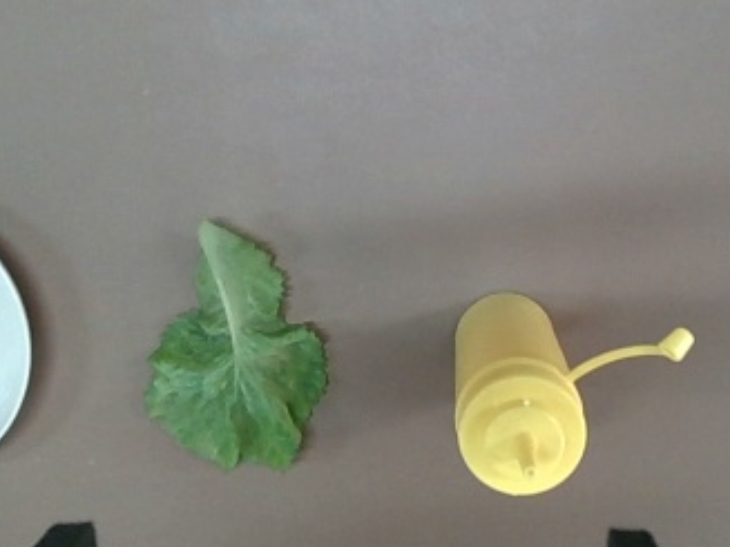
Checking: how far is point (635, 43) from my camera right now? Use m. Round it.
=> 0.52 meters
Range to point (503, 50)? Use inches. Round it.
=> 21 inches
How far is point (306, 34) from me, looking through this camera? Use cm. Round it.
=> 54 centimeters
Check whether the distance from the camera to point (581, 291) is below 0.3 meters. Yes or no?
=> No
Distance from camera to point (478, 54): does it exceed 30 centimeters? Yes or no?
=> Yes
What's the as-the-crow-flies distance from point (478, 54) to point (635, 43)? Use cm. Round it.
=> 10 centimeters
